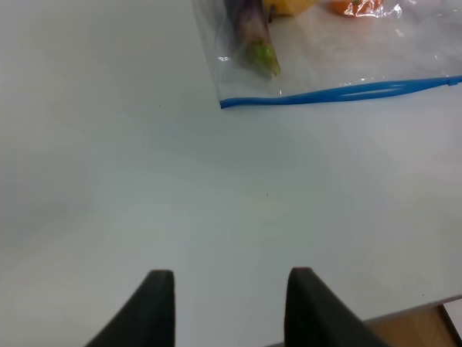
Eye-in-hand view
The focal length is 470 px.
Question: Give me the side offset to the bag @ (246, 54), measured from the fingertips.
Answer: Right: 27 millimeters

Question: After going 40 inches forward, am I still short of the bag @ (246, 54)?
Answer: No

